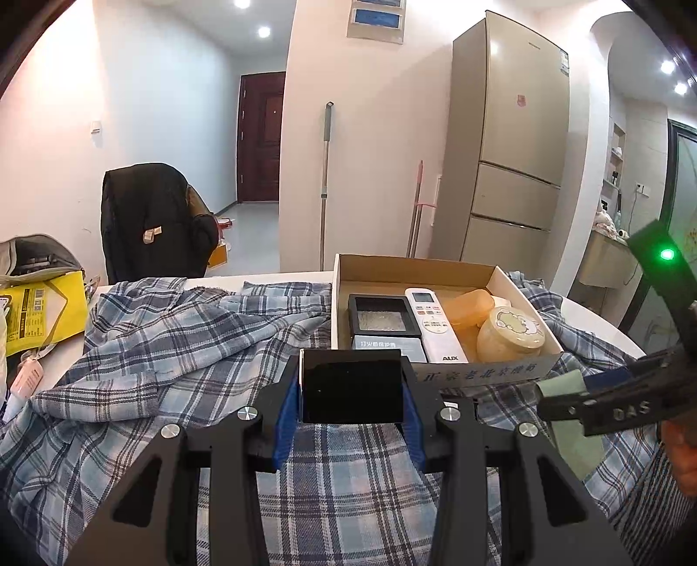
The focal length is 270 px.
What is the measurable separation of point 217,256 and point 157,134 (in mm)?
1309

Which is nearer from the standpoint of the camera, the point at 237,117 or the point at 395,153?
the point at 395,153

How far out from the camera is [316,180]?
143.4cm

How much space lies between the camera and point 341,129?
4.242 ft

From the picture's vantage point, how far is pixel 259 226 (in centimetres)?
295.7

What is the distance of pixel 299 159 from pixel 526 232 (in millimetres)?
1291

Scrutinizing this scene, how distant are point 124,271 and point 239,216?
2522 mm

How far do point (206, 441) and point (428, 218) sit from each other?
168.9cm

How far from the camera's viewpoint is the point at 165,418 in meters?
0.16

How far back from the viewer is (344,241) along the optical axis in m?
1.62

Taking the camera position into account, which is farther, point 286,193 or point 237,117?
point 237,117

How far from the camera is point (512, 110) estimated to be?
80.8cm

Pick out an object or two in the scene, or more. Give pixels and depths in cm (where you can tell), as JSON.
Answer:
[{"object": "fridge", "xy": [510, 166], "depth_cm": 94.8}, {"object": "dark jacket", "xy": [153, 218], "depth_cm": 98.2}, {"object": "black rectangular block", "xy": [352, 392], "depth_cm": 10.3}, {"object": "yellow bag", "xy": [39, 314]}, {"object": "cardboard box", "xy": [479, 370], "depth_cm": 20.8}, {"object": "plaid shirt", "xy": [174, 348], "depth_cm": 22.1}]

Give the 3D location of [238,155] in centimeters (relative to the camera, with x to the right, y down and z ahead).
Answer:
(-174.4, -217.8, 355.6)

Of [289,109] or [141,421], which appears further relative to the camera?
[289,109]

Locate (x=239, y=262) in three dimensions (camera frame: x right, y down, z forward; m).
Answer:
(-0.922, -0.266, 2.117)

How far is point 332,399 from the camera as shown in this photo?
0.336 ft

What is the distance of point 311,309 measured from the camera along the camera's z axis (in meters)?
0.31
